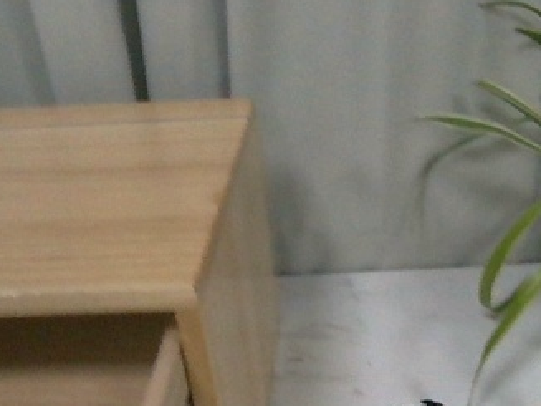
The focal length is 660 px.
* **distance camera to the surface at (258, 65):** 56.3 centimeters
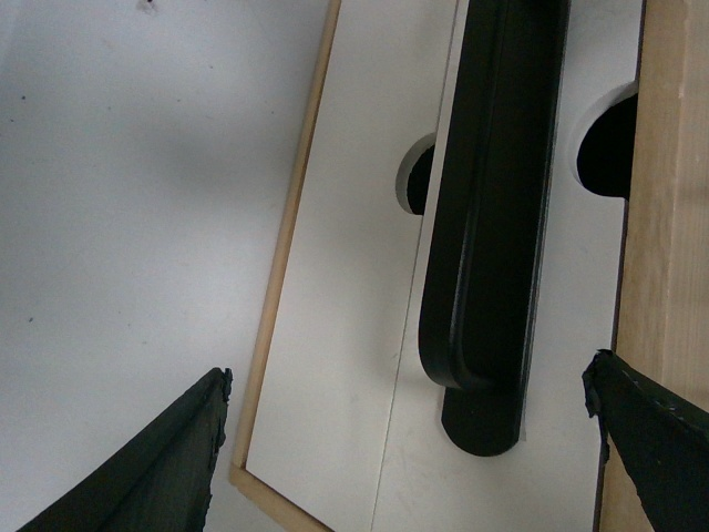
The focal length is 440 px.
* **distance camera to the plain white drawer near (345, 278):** 22.2 centimeters
